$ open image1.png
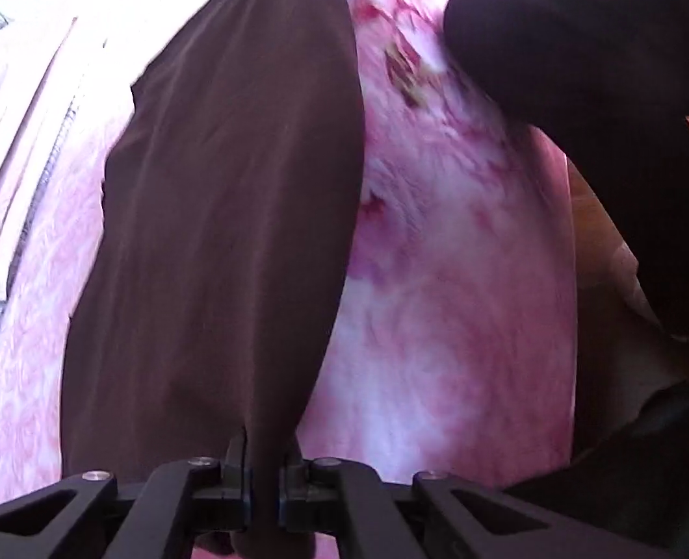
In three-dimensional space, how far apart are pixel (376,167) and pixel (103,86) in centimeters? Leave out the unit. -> 81.3
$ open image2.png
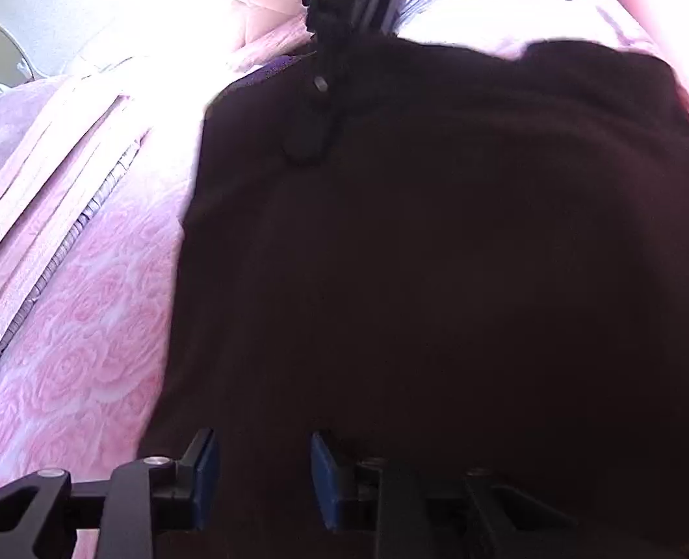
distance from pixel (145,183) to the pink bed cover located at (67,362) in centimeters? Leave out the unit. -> 36.0
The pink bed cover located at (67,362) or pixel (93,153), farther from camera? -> pixel (93,153)
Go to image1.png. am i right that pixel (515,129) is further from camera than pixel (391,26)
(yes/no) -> yes
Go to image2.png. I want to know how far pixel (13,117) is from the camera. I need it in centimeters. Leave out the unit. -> 68.1
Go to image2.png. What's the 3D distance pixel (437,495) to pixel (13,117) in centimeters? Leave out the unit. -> 90.9
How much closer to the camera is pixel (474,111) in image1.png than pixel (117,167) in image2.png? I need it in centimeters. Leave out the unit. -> 49.7
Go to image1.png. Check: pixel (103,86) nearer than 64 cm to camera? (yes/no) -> no
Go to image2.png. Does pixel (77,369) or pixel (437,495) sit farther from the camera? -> pixel (77,369)
